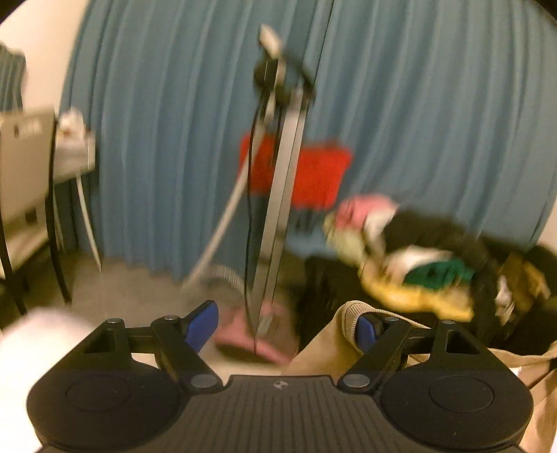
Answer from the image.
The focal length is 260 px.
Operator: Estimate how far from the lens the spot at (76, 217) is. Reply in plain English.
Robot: The image puts the spot at (76, 217) at a depth of 120.2cm.
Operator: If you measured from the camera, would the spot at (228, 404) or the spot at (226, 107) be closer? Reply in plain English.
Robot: Comparing the spot at (228, 404) with the spot at (226, 107), the nearer to the camera is the spot at (228, 404).
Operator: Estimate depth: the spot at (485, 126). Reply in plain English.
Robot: The distance between the lens and the spot at (485, 126) is 90.1cm.
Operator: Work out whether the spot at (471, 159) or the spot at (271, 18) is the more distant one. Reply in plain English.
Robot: For the spot at (471, 159) versus the spot at (271, 18), the deeper object is the spot at (471, 159).
